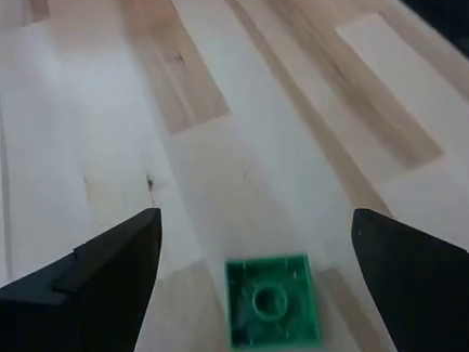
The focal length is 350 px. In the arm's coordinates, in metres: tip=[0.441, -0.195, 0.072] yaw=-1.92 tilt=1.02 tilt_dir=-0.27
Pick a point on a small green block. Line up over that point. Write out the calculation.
Small green block: pixel (273, 301)
Where the gripper would land: (264, 268)
Error right in the image ≈ 0.002 m
Error up in the image ≈ -0.012 m
Image right, in the arm's axes = (cos(yaw), sin(yaw)) = (cos(-1.92), sin(-1.92)) = (-0.342, -0.940)
Image up, in the arm's axes = (-sin(yaw), cos(yaw)) = (0.940, -0.342)
Move = error right * image right + error up * image up = 0.002 * (-0.342, -0.940) + (-0.012) * (0.940, -0.342) = (-0.012, 0.002) m
Target = tip + move = (0.441, -0.195) + (-0.012, 0.002) = (0.429, -0.193) m
Distance to move = sqrt((-0.012)^2 + 0.002^2) = 0.012 m
Lined up to begin with (within 0.02 m)? 0.012 < 0.02, so yes
